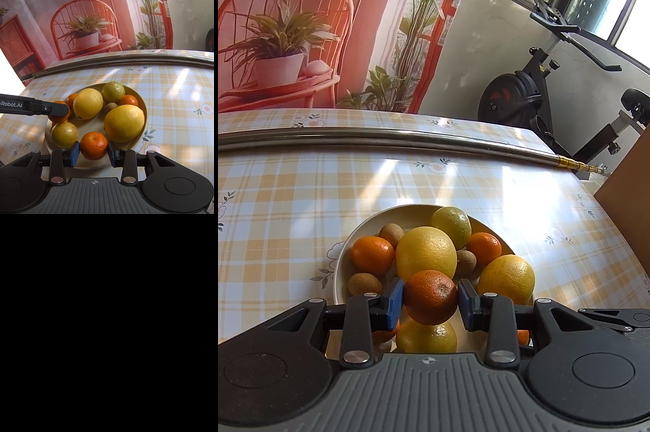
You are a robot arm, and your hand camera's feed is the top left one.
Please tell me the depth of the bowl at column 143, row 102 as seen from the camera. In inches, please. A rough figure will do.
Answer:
Approximately 8in.
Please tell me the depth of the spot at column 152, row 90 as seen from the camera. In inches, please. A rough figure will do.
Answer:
Approximately 11in.
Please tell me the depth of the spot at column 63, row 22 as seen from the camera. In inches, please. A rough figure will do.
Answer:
Approximately 22in.
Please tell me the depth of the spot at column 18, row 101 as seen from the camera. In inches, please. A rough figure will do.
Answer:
Approximately 4in.
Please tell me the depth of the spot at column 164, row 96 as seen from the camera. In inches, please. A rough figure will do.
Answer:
Approximately 10in.
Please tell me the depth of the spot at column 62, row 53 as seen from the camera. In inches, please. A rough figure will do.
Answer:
Approximately 27in.
